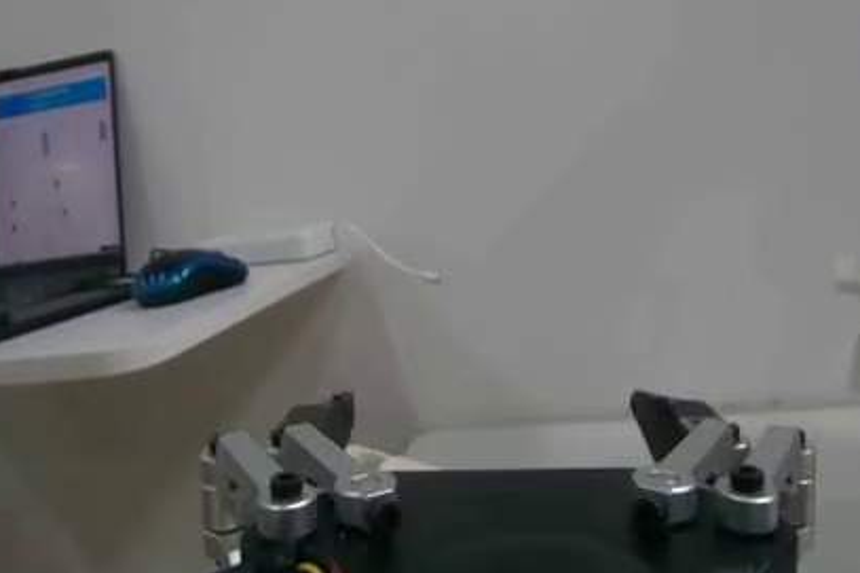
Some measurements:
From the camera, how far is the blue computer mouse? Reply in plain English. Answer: Approximately 20.5 in.
